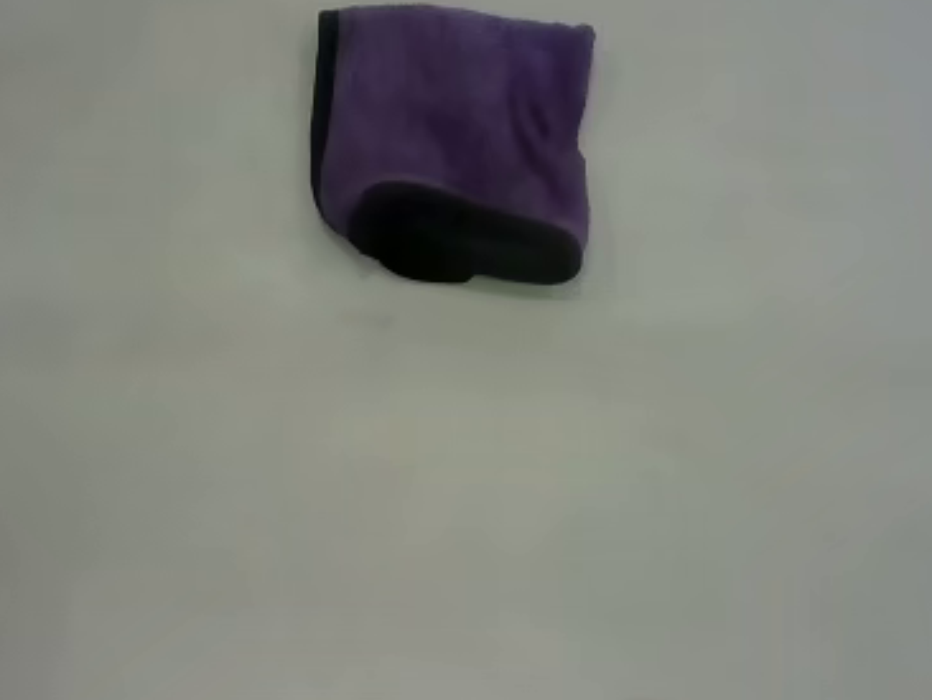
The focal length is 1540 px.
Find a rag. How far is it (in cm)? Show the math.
Pixel: (457, 143)
Endpoints: (311, 141), (578, 148)
Span in pixels = sqrt((578 - 311)^2 + (148 - 141)^2) = 267 px
True span ≈ 10.0 cm
Depth = focal length * true span / span in pixels = 1540 * 10.0 / 267 = 57.7 cm
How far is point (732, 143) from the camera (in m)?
0.598
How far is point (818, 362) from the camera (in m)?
0.546
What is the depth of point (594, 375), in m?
0.546
